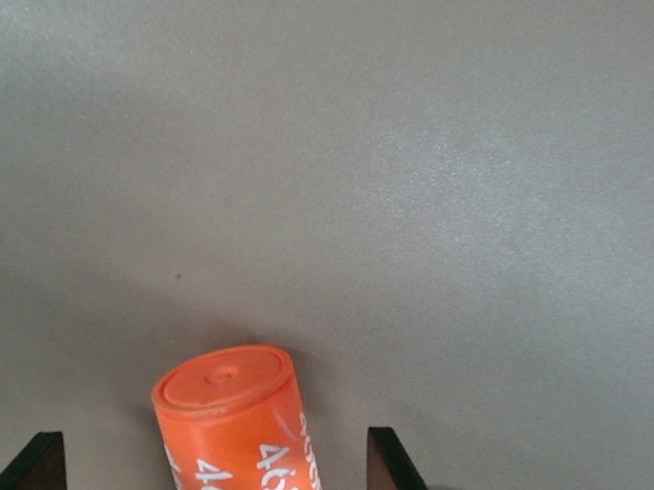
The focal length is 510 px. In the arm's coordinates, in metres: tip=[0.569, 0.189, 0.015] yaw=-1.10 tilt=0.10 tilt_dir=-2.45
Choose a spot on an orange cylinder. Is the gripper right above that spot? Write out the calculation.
Orange cylinder: pixel (245, 453)
Going straight down, the gripper lands at: (219, 440)
Offset right in the image: about 0.008 m
Offset up in the image: about 0.007 m (measured in the arm's xy plane; from this camera angle, the point appears below the landing spot)
Image right, in the arm's axes = (cos(yaw), sin(yaw)) = (cos(-1.10), sin(-1.10)) = (0.454, -0.891)
Image up, in the arm's axes = (-sin(yaw), cos(yaw)) = (0.891, 0.454)
Move = offset right * image right + offset up * image up = 0.008 * (0.454, -0.891) + 0.007 * (0.891, 0.454) = (0.010, -0.004) m
New position = tip + move = (0.569, 0.189) + (0.010, -0.004) = (0.579, 0.185) m
Length of the move = sqrt(0.010^2 + (-0.004)^2) = 0.011 m
Lined up (within 0.02 m)? 0.011 < 0.02, so yes
